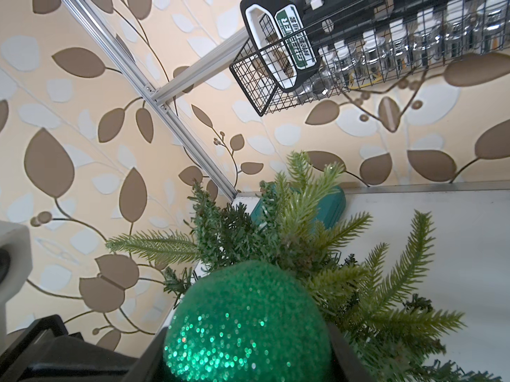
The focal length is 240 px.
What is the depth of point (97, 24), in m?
0.605
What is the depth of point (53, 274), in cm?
57.9
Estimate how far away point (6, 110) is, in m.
0.515
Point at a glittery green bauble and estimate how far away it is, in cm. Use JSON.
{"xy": [248, 351], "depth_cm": 6.7}
